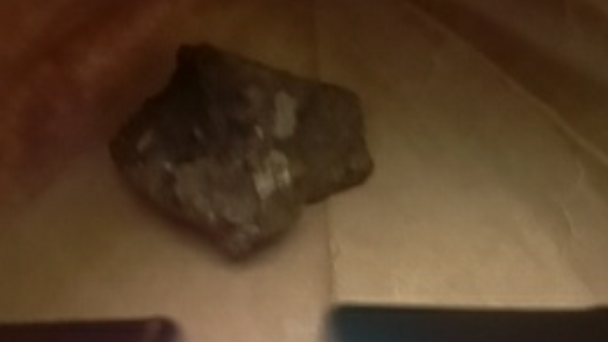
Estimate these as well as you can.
What would you say the width of the rock at x=246, y=141 is?
About 1.3 in

What distance is the rock at x=246, y=141 from the camera at?
About 5.1 in

